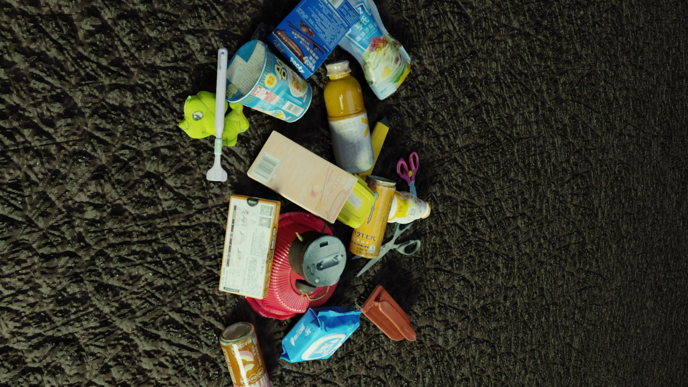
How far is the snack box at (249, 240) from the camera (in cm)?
76.7
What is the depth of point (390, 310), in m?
0.947
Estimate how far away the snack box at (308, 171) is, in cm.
78.3
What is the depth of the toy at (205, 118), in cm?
72.3
